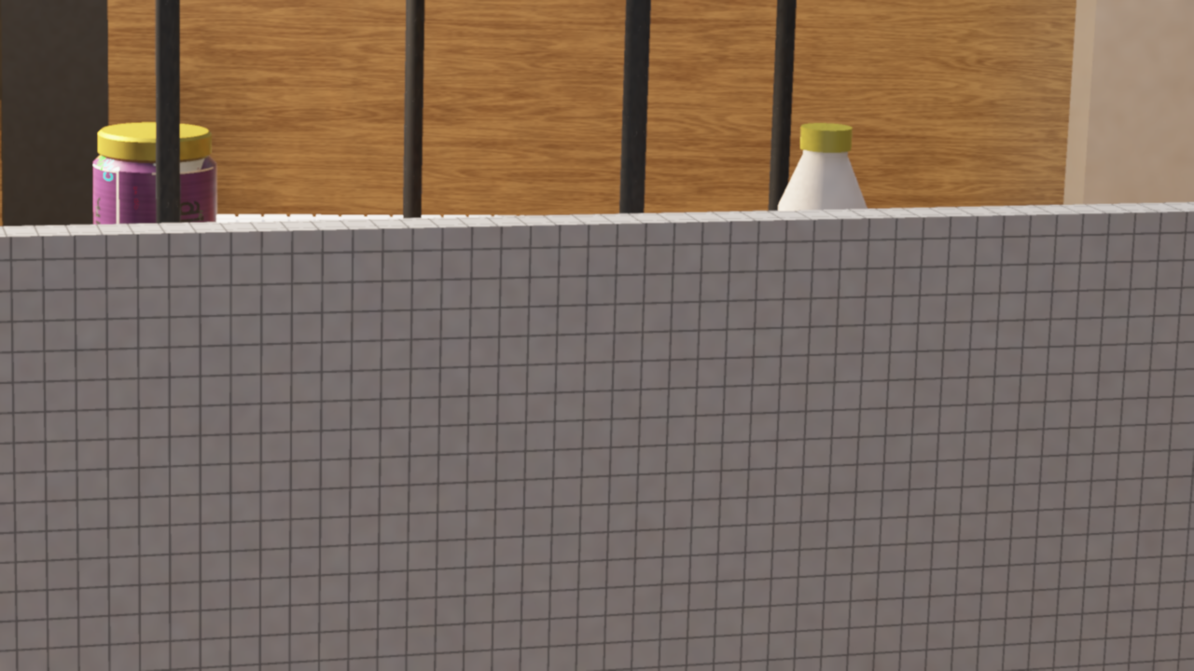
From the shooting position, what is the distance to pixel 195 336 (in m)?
1.09

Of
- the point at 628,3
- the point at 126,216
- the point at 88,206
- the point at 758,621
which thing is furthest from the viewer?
the point at 88,206

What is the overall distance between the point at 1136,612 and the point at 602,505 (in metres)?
0.24

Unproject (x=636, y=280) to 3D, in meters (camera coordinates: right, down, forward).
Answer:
(0.015, -0.021, 1.136)

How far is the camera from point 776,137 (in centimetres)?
194.6

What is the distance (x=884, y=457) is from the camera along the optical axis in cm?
118.1

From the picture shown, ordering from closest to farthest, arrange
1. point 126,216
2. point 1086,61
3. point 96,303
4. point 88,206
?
point 96,303, point 126,216, point 88,206, point 1086,61

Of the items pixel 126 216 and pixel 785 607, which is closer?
pixel 785 607

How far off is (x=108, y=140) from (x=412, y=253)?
26.81 inches

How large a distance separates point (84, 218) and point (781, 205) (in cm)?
249.3

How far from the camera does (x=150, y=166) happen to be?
174.1 cm

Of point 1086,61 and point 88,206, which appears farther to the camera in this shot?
point 1086,61

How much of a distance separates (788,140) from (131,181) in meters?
0.46

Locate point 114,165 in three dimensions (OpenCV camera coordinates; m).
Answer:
(-0.289, -0.102, 1.746)

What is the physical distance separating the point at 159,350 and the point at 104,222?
2.241ft

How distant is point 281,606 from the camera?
1.13 meters

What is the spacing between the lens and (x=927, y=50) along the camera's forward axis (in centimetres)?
499.0

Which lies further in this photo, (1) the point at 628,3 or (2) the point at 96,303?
(1) the point at 628,3

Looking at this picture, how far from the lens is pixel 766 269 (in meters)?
1.15

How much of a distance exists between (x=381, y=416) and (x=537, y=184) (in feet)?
12.80

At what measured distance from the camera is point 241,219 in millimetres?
2134

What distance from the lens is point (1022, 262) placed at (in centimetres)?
117.9

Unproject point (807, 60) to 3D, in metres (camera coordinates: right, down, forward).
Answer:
(0.360, -0.471, 4.984)
